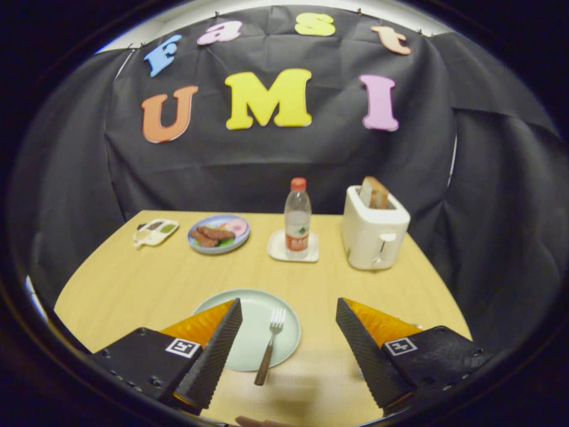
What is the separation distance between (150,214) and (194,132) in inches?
19.26

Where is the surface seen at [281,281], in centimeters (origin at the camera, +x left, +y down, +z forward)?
(0.7, 18.0, 41.8)

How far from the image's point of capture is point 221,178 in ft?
2.580

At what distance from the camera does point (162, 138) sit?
698 mm

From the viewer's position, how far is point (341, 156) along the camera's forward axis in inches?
28.43

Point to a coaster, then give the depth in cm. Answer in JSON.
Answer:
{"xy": [278, 249], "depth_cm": 52.4}

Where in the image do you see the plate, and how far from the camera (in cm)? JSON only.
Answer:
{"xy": [255, 308], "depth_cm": 33.5}

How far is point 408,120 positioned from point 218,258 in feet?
3.148

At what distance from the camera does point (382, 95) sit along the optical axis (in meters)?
0.572

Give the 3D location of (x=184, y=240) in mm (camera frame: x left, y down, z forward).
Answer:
(337, 102, 575)

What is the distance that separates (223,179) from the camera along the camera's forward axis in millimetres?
790

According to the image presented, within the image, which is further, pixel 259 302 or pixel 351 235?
pixel 351 235

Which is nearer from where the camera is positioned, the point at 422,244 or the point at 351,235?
the point at 351,235

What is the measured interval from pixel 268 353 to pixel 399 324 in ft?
0.858

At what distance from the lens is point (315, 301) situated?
1.169 ft

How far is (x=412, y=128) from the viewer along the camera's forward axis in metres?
0.618

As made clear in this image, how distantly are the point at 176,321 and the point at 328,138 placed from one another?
2.711 feet

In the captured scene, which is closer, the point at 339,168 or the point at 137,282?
the point at 137,282

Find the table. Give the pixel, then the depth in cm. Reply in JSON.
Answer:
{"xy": [143, 284], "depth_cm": 36.0}

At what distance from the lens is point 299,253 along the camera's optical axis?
478 millimetres
